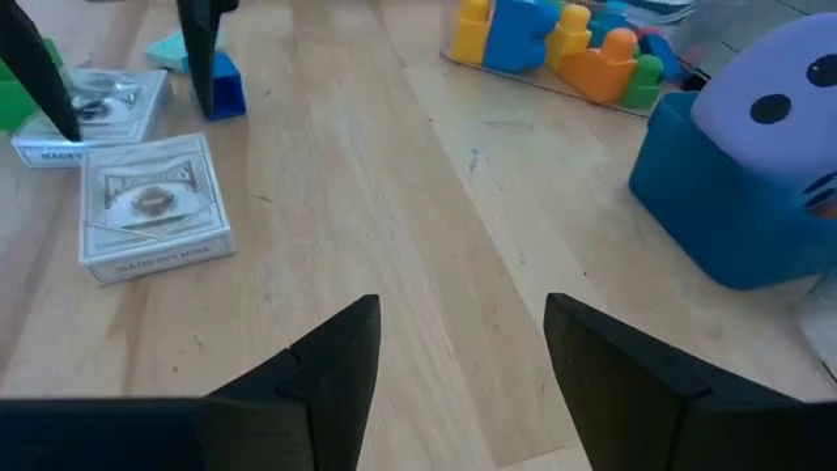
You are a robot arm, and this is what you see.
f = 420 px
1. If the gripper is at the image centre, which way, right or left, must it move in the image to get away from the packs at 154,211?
right
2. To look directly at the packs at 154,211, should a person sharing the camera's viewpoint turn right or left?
left
